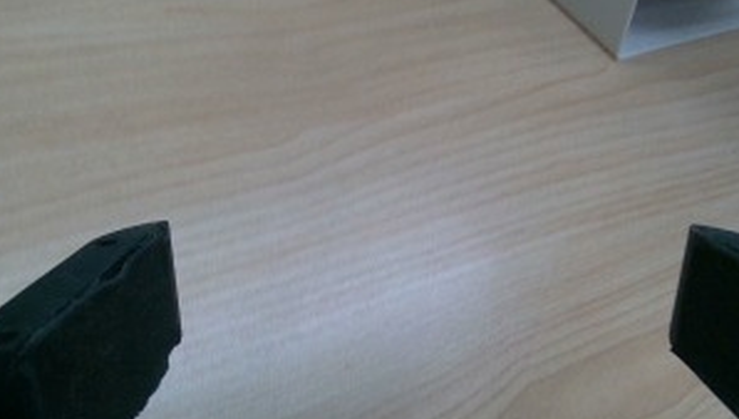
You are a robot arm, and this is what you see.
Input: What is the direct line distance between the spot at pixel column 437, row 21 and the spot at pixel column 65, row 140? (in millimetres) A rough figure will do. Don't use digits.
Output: one hundred seventy-seven millimetres
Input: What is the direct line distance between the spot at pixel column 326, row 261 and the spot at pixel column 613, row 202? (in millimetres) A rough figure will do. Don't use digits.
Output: one hundred sixteen millimetres
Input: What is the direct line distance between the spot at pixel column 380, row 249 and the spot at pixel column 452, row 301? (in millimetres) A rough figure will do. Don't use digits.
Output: thirty millimetres
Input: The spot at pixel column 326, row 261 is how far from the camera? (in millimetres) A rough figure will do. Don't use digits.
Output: one hundred seventy-nine millimetres
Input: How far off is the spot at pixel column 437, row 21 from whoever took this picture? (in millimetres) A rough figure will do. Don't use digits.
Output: two hundred seventy-one millimetres
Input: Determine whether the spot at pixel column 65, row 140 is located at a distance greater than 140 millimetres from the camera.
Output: yes
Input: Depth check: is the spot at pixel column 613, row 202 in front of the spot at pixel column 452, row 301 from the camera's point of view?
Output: no
